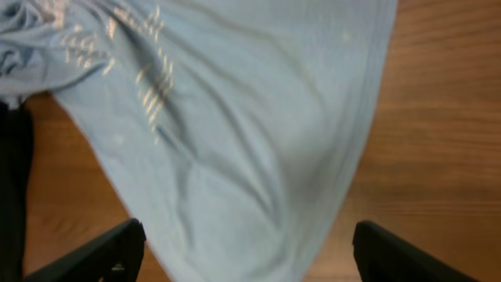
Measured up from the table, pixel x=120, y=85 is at 0 centimetres.
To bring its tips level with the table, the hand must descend 18 centimetres.
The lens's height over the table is 26 centimetres.
